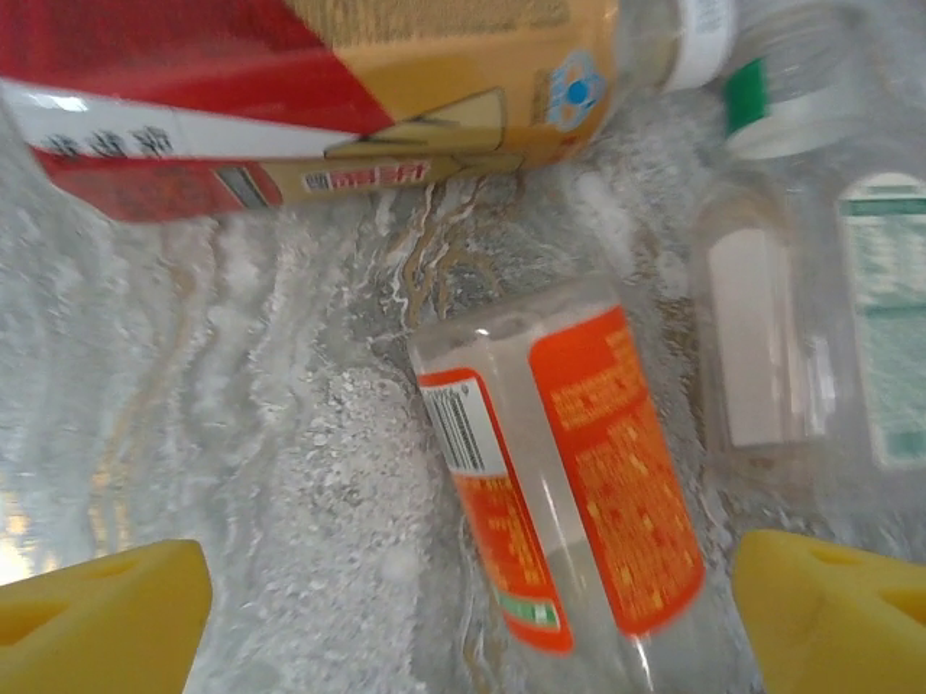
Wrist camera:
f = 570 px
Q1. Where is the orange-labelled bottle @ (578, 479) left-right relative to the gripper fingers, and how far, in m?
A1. right: 0.025 m

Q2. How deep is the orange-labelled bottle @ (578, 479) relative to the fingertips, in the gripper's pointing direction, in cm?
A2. 3.4 cm

